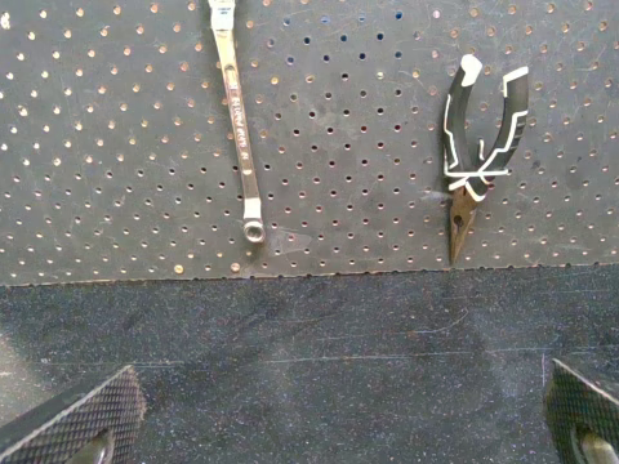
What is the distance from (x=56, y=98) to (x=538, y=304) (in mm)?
404

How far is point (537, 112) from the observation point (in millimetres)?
303

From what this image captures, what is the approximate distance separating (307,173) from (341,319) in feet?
0.390

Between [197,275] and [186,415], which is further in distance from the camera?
[197,275]

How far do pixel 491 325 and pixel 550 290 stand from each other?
71 mm

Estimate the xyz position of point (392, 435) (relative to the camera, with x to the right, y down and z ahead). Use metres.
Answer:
(0.049, 0.119, 0.241)

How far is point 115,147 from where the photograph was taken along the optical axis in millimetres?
337

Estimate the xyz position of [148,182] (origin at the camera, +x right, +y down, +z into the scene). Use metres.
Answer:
(-0.131, -0.041, 0.349)

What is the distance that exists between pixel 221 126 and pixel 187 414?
8.03 inches

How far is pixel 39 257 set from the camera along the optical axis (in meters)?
0.388

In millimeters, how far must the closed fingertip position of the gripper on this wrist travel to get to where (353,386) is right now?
190

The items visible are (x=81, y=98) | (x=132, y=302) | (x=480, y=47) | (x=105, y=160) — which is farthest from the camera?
(x=132, y=302)

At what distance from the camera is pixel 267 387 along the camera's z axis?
0.916ft

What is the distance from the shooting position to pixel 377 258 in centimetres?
36.8

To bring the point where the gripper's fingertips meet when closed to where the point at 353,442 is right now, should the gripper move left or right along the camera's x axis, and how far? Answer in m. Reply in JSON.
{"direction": "right", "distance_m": 0.020}

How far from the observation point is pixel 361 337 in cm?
31.0

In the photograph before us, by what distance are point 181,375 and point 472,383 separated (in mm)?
197

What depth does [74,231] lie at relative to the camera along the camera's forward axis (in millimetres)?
374

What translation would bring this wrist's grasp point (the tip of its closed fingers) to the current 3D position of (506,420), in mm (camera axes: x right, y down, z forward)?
(111, 76, 144)

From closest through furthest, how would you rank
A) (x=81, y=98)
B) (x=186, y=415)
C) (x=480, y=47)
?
(x=186, y=415) → (x=480, y=47) → (x=81, y=98)

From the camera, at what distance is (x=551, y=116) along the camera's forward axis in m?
0.303

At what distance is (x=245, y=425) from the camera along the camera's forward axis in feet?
0.839

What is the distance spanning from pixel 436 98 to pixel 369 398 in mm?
216

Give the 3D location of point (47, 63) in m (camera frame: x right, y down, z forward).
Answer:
(-0.190, -0.122, 0.312)

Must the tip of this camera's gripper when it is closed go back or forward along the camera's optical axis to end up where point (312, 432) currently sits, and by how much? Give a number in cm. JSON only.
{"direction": "forward", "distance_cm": 15.1}

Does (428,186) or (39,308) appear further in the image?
(39,308)
